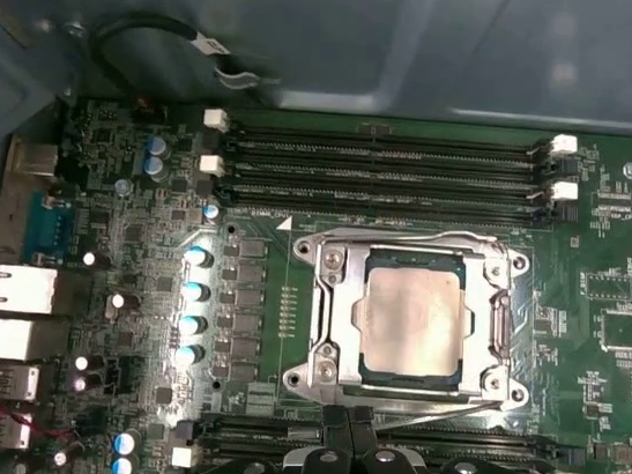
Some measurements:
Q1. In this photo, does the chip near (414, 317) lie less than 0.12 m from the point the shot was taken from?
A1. no

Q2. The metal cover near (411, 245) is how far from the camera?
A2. 0.196 m

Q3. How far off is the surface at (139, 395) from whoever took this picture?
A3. 0.188 m

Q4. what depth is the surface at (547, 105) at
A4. 0.193 m

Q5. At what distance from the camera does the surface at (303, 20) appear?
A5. 0.154 m

